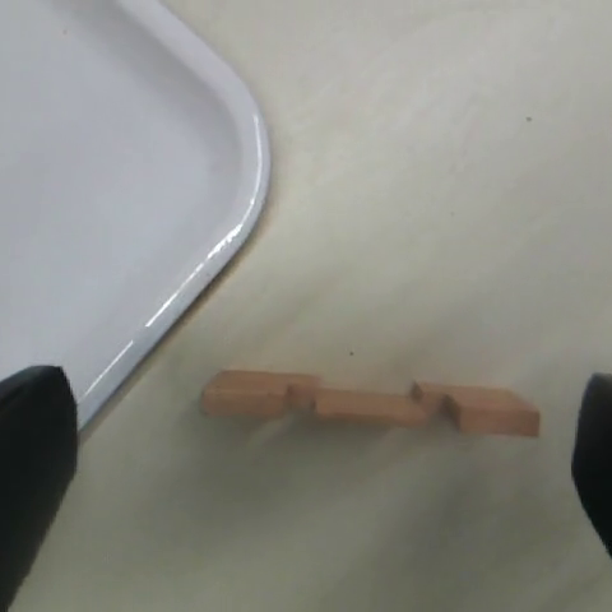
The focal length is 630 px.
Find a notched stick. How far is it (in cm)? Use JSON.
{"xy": [369, 403], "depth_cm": 15.1}
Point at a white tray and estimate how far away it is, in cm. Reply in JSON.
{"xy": [96, 191], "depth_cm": 15.9}
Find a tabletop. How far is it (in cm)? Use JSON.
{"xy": [541, 153], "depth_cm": 15.9}
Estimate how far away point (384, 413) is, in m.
0.14
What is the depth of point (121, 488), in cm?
16.0
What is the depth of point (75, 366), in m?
0.16
